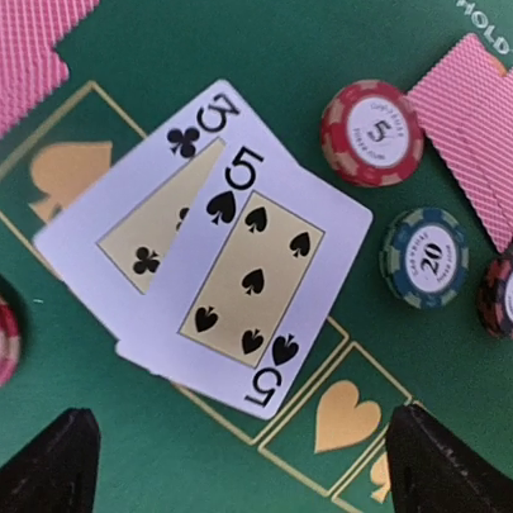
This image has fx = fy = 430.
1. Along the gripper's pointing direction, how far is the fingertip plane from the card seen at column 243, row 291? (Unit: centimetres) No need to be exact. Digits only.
6
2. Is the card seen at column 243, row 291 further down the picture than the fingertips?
no
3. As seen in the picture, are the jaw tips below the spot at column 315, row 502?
no
